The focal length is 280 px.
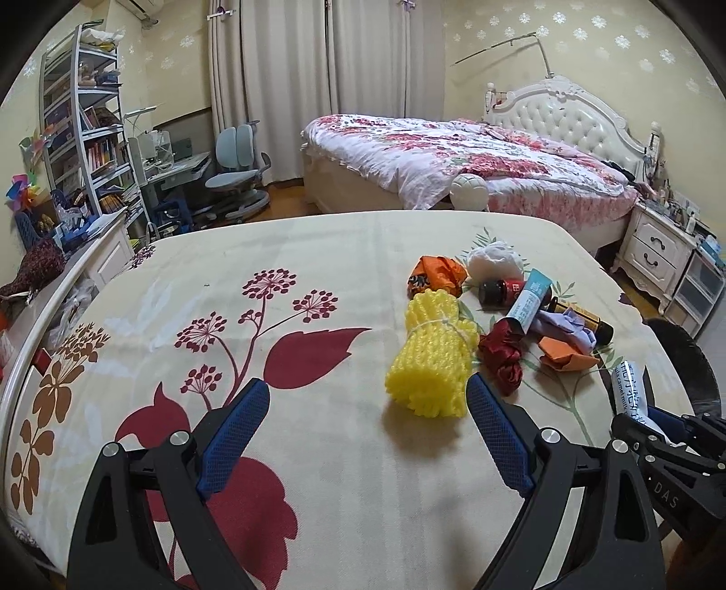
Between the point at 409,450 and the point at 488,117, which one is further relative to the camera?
the point at 488,117

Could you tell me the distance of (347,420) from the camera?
0.525 feet

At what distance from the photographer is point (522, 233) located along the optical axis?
35.1 cm

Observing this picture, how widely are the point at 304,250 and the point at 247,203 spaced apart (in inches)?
85.25

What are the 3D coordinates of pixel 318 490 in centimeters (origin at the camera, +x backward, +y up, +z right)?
(-12.6, -10.1, -2.5)

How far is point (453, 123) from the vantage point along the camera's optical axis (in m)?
1.973

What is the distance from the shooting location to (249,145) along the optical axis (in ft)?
6.232

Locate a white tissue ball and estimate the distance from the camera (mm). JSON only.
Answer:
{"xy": [495, 259], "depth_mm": 228}

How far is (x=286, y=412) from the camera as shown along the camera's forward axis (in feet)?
0.540

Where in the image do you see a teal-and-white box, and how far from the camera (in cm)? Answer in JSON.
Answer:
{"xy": [529, 300], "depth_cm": 18.9}

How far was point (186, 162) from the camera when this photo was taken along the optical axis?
167.8 cm

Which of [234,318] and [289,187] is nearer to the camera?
[234,318]

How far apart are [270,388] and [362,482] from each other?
9.0cm

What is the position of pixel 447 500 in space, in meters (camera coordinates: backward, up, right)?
(-0.117, -0.105, 0.044)

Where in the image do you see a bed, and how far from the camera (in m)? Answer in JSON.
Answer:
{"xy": [454, 154], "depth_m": 0.701}

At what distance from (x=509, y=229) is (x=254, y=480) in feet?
1.364

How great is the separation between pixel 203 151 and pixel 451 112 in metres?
2.810

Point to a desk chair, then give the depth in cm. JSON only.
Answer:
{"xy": [236, 173], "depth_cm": 195.8}

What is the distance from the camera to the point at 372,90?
2248 millimetres

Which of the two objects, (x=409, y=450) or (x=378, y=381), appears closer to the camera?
(x=409, y=450)

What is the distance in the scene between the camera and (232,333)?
218 millimetres

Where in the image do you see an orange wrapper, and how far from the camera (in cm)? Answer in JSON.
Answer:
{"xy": [436, 275], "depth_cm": 20.8}

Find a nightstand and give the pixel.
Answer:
(654,254)
